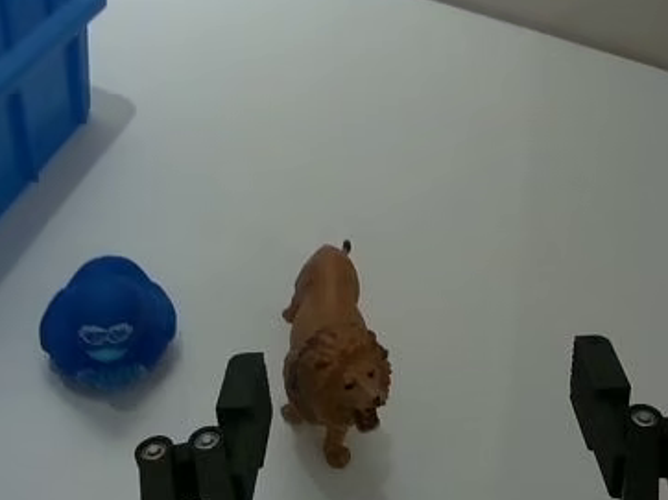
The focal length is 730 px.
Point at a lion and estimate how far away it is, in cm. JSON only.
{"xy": [333, 349], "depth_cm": 22.3}
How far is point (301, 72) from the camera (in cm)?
45.5
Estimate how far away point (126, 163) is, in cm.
36.3
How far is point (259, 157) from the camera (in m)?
0.388
